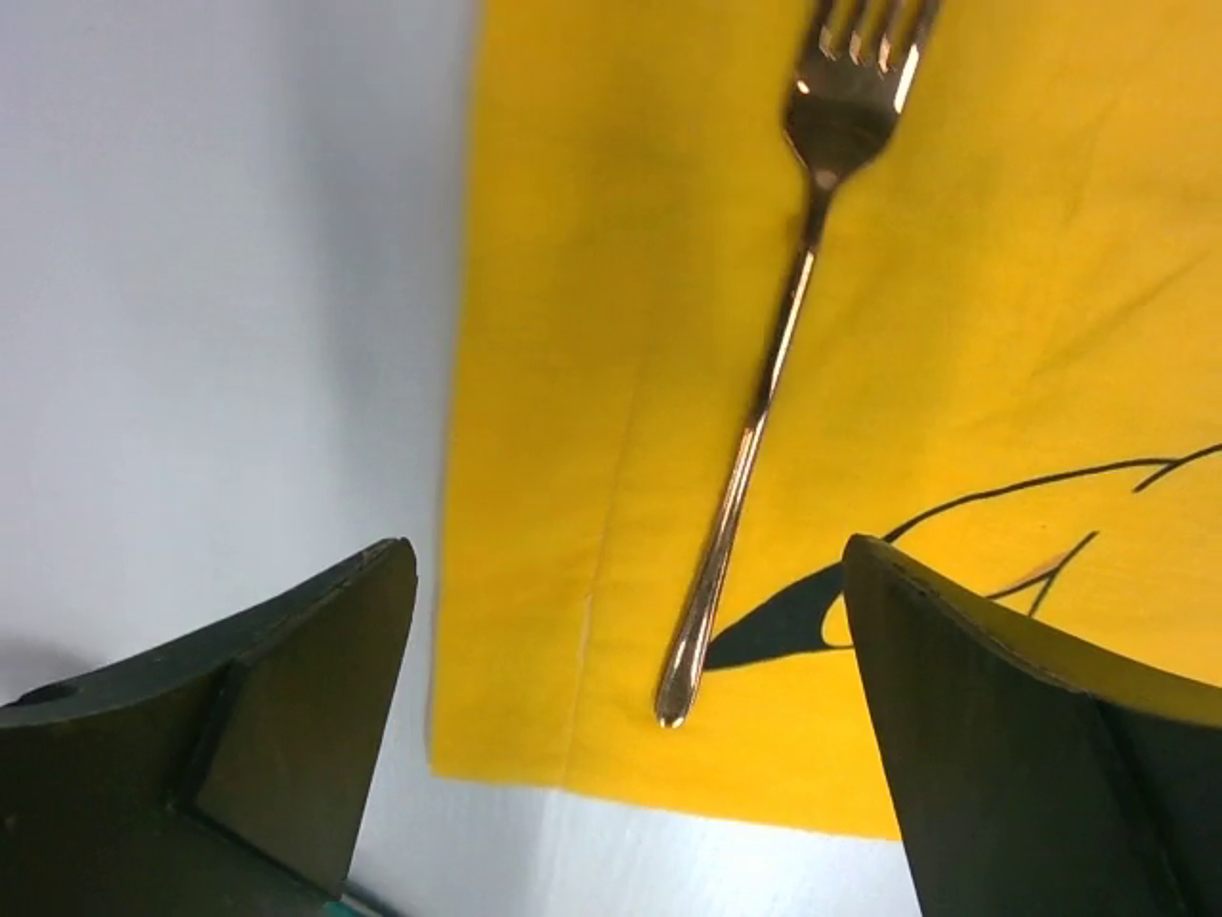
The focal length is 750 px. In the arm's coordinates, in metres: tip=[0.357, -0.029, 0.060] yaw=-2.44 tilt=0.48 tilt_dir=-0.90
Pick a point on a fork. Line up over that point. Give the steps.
Fork: at (860, 58)
Spot straight below the gripper: (624, 475)
Error right in the picture: about 0.047 m
Error up in the picture: about 0.091 m
Picture right, in the arm's axes = (cos(yaw), sin(yaw)) = (cos(-2.44), sin(-2.44)) = (-0.764, -0.645)
Picture up, in the arm's axes = (-sin(yaw), cos(yaw)) = (0.645, -0.764)
Move = error right * picture right + error up * picture up = 0.047 * (-0.764, -0.645) + 0.091 * (0.645, -0.764) = (0.023, -0.100) m
New position = tip + move = (0.357, -0.029) + (0.023, -0.100) = (0.380, -0.129) m
Length of the move = sqrt(0.023^2 + (-0.100)^2) = 0.103 m
Lined up before the move (within 0.02 m)? 0.103 >= 0.02, so no
